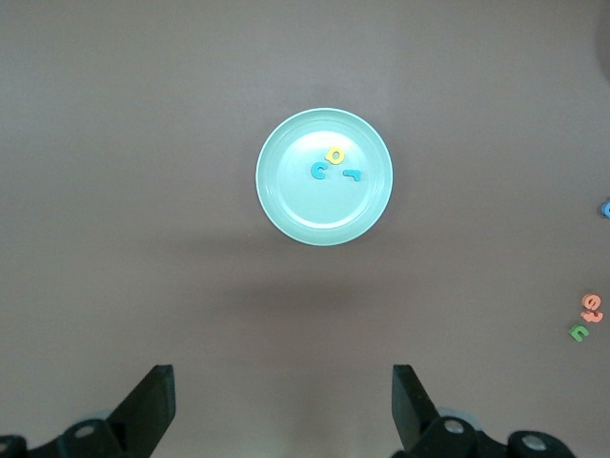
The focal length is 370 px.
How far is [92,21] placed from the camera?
0.509 metres

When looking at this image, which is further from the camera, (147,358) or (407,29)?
(147,358)

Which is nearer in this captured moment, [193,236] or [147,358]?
[193,236]

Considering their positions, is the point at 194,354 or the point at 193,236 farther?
the point at 194,354

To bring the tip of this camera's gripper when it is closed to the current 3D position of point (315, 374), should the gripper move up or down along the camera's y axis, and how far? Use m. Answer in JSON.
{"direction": "down", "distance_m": 0.175}

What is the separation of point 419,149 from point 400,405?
47.2 centimetres

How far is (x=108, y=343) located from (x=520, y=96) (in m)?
0.750

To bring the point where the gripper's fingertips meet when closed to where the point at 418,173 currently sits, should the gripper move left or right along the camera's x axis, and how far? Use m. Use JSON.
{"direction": "right", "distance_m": 0.178}

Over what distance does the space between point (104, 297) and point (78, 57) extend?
35.8 cm

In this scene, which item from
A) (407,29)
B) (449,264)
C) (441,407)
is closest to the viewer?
(407,29)

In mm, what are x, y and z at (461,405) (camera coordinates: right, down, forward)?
(267, 298, 637)

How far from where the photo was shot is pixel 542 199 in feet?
1.862

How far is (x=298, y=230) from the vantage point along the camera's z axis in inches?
21.79

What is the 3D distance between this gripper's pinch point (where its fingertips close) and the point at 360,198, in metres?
0.417

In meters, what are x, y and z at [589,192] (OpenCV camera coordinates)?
(0.436, -0.063, 0.566)

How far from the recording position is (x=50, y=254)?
574 mm

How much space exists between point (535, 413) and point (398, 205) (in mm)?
449

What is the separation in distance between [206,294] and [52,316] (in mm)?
254

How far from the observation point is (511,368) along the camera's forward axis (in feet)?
2.047

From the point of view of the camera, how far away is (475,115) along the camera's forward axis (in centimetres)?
54.2

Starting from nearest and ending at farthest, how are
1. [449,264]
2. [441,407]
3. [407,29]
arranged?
[407,29]
[449,264]
[441,407]

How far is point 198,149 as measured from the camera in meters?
0.546

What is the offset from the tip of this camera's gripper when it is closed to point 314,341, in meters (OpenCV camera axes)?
(0.020, 0.115, 0.444)

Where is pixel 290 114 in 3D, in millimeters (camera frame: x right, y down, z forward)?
(-26, -173, 538)

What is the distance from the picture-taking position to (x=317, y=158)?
544mm

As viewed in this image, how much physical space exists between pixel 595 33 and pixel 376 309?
50.8 cm

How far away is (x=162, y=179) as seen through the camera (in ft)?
1.815
